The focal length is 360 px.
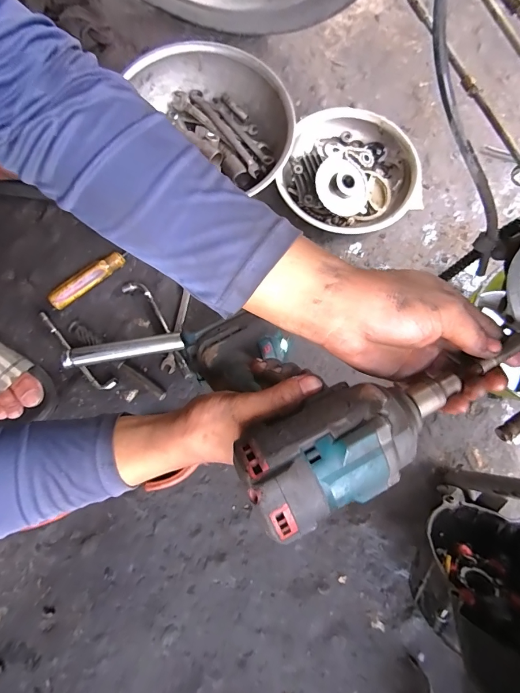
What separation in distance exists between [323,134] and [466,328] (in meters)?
0.467

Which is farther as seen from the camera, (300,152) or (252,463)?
(300,152)

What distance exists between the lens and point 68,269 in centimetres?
53.4

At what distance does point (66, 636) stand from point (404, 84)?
0.950 m

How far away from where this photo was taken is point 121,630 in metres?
0.443

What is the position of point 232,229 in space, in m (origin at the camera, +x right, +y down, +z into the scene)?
(-0.017, -0.074, 0.224)

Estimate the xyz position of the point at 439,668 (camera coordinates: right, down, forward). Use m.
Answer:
(0.213, 0.383, 0.439)

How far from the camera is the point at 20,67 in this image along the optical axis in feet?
0.646

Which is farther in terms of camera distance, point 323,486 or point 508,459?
point 508,459

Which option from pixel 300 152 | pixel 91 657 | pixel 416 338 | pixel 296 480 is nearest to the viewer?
pixel 296 480

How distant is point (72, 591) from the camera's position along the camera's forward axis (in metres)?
0.449

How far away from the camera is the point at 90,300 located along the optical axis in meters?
0.532

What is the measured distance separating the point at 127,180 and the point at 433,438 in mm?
470

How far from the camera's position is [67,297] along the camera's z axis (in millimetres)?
500

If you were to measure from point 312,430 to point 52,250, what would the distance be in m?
0.511

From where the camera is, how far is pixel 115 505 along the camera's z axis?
47.0cm

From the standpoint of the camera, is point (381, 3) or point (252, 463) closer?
point (252, 463)

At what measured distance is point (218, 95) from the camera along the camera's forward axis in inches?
22.27

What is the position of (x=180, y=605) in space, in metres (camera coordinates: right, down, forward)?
(-0.097, 0.315, 0.448)

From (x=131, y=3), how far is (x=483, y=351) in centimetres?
77.0

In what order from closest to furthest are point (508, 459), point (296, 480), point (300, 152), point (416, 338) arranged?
point (296, 480)
point (416, 338)
point (508, 459)
point (300, 152)

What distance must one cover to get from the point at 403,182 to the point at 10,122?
0.517 m

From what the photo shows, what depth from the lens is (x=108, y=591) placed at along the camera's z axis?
0.445 m
